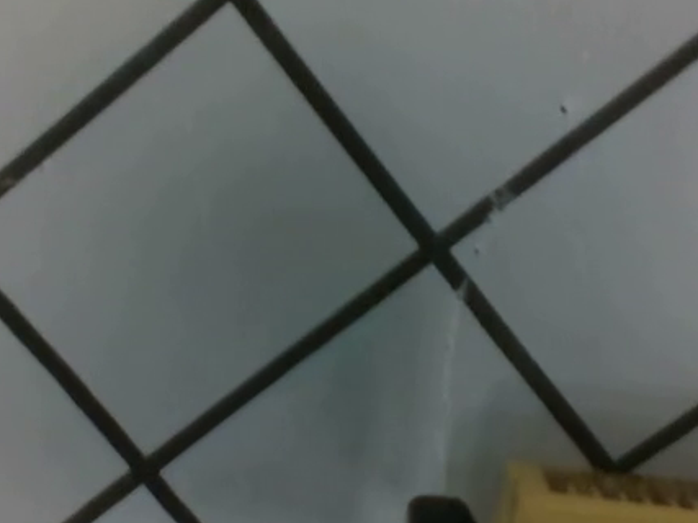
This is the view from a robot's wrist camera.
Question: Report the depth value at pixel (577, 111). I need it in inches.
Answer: 5.6

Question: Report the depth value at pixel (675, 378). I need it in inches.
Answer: 5.9

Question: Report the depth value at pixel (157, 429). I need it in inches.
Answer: 5.9

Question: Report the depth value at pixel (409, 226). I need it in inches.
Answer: 5.7

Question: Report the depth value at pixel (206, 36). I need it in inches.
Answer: 5.5

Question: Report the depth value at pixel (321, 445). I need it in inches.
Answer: 6.0

